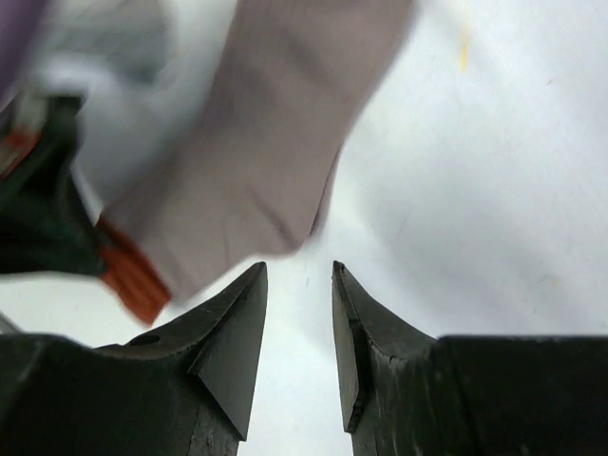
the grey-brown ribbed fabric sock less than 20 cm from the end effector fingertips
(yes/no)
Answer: yes
